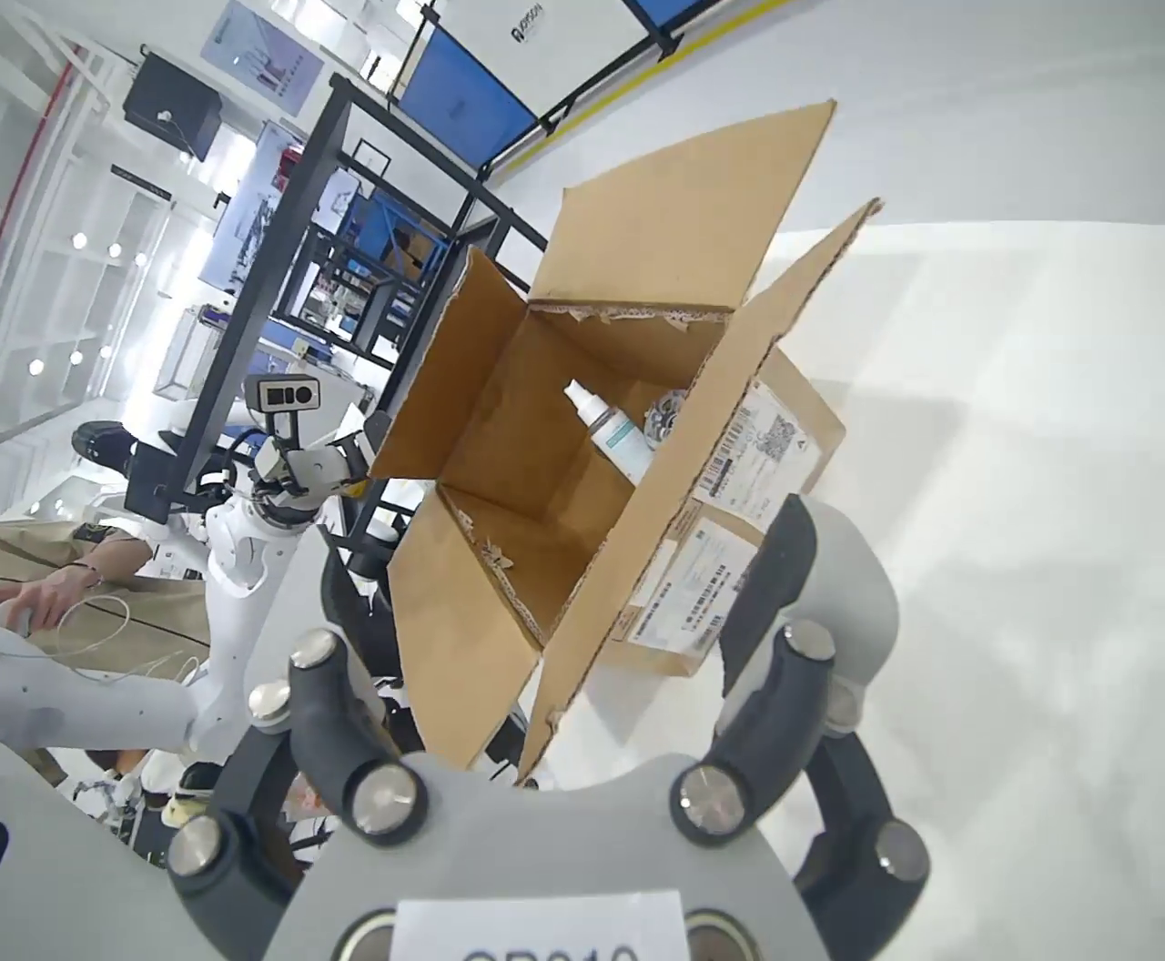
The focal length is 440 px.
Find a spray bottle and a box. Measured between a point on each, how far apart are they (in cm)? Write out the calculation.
Spray bottle: at (616, 435), depth: about 40.1 cm
Box: at (503, 571), depth: about 36.0 cm
Offset in the image plane: about 15.0 cm
Depth offset = 40.1 - 36.0 = 4.1 cm
Total distance = sqrt(offset in the image plane^2 + depth offset^2) = sqrt(15.0^2 + 4.1^2) = 15.6 cm
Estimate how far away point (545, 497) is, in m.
0.580
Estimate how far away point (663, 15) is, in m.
2.096
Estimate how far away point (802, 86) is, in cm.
146.1
